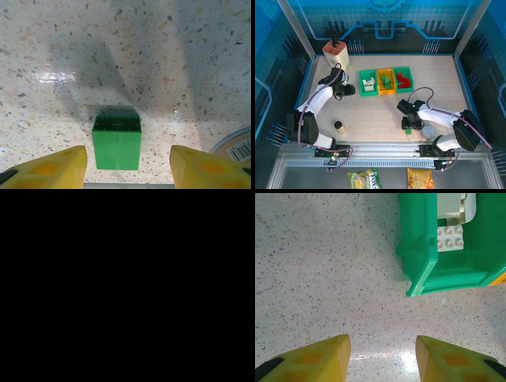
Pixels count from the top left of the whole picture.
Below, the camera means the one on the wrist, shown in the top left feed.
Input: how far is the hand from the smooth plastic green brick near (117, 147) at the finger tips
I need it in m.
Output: 0.011 m
